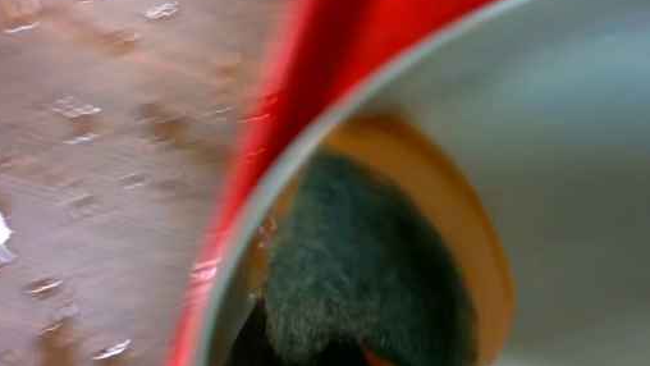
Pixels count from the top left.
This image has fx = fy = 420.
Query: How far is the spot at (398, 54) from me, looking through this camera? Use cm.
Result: Depth: 8.8 centimetres.
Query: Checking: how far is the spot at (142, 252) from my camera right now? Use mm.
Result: The spot at (142, 252) sits about 102 millimetres away.
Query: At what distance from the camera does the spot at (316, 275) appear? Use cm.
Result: Looks like 7.6 centimetres.
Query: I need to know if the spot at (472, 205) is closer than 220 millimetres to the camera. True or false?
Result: True.
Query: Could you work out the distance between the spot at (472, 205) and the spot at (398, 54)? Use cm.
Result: The distance is about 3.8 centimetres.
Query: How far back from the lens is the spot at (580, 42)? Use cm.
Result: It's about 8.7 centimetres away.
